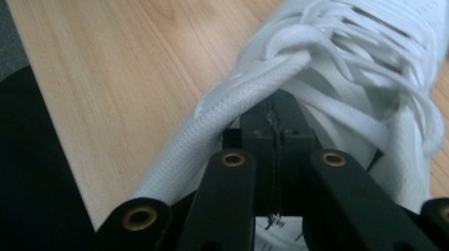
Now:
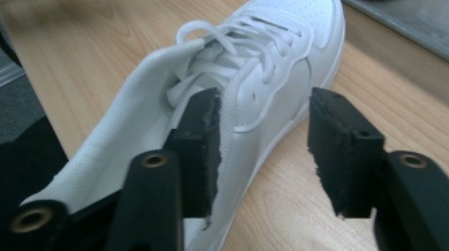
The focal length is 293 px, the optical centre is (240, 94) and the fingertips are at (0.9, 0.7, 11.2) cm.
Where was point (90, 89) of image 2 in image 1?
[96, 53]
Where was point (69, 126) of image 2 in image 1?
[65, 102]
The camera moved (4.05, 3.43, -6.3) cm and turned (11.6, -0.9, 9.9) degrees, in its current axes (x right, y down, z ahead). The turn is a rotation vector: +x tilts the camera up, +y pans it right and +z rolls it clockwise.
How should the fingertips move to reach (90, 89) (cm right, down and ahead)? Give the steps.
In image 1: (96, 53)
Lens distortion: small
Without the rotation = (96, 53) rotated by (-11.6, 0.9, -9.9) degrees = (102, 137)
Disparity in y = 137 - 89 = 48 px
Pixels from centre = 137 - 94 = 43 px
Depth = (focal length * move down - pixels from centre * move ahead) / disparity = (293 * 3.43 - 43 * (-6.3)) / 48 = (1004.99 - (-270.9)) / 48 = 1275.89 / 48 = 26.6 cm
Right of the camera = (x - centre x) * depth / focal length = (90 - 240) * 26.6 / 293 = -13.6 cm
Down from the camera = (y - centre y) * depth / focal length = (89 - 94) * 26.6 / 293 = -0.5 cm
From the fingertips = (right, down, depth) - fingertips = (-13.6, -0.5, 26.6) - (0.9, 0.7, 11.2) = (-14.5, -1.2, 15.4) cm
Is that point where the fingertips would close? no
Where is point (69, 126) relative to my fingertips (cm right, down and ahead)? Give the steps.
In image 1: (65, 102)
Lens distortion: small
Without the rotation = (65, 102) rotated by (-11.6, 0.9, -9.9) degrees = (74, 193)
Disparity in y = 193 - 126 = 67 px
Pixels from centre = 193 - 94 = 99 px
Depth = (focal length * move down - pixels from centre * move ahead) / disparity = (293 * 3.43 - 99 * (-6.3)) / 67 = (1004.99 - (-623.7)) / 67 = 1628.69 / 67 = 24.3 cm
Right of the camera = (x - centre x) * depth / focal length = (69 - 240) * 24.3 / 293 = -14.2 cm
Down from the camera = (y - centre y) * depth / focal length = (126 - 94) * 24.3 / 293 = 2.7 cm
From the fingertips = (right, down, depth) - fingertips = (-14.2, 2.7, 24.3) - (0.9, 0.7, 11.2) = (-15.1, 2.0, 13.1) cm
Is that point where the fingertips would close? no
